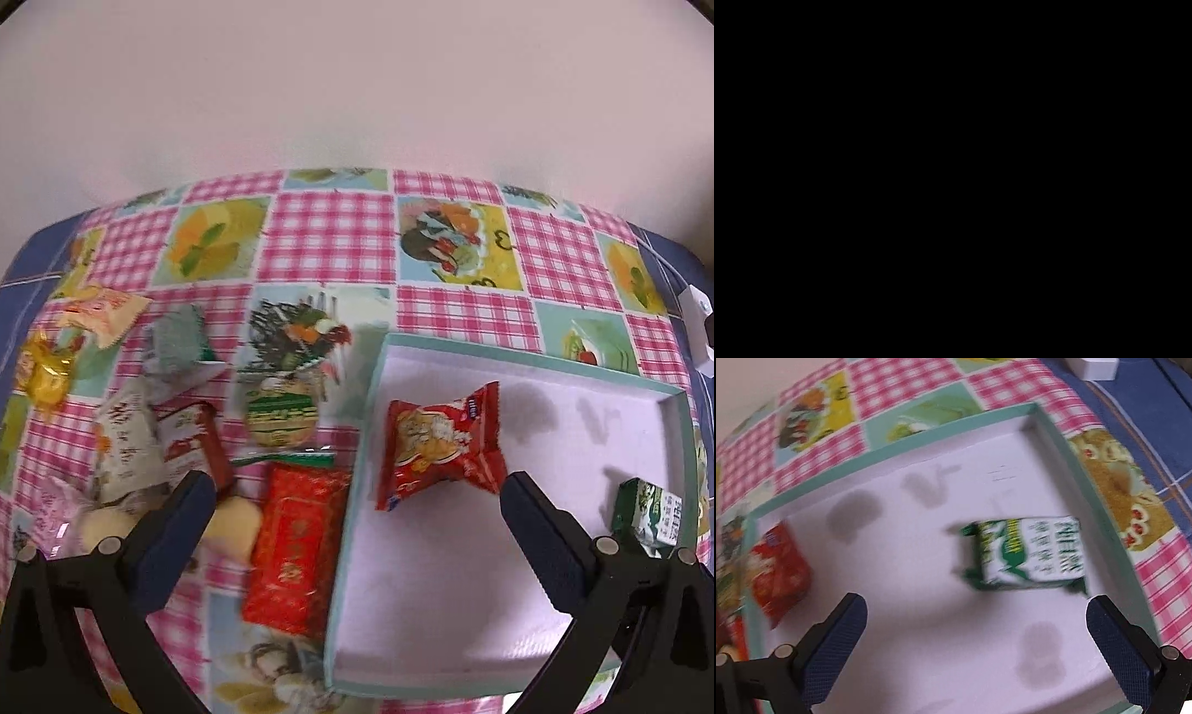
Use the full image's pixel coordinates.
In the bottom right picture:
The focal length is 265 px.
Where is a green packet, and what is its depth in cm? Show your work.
Pixel: (1026, 555)
Opposite edges: (1022, 518), (1025, 589)
Apparent span = √((1025 - 1022)² + (589 - 518)²) = 71 px
Actual span ≈ 4.3 cm
Depth = focal length × actual span / apparent span = 265 × 4.3 / 71 = 16.0 cm
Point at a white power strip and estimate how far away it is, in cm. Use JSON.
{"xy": [1095, 367], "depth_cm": 23.4}
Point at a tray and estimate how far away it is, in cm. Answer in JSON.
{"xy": [901, 443], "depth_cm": 19.8}
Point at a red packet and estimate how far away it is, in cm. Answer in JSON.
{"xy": [781, 572], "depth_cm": 14.4}
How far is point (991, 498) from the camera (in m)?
0.20
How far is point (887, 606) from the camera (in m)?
0.17
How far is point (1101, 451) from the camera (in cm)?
20.5
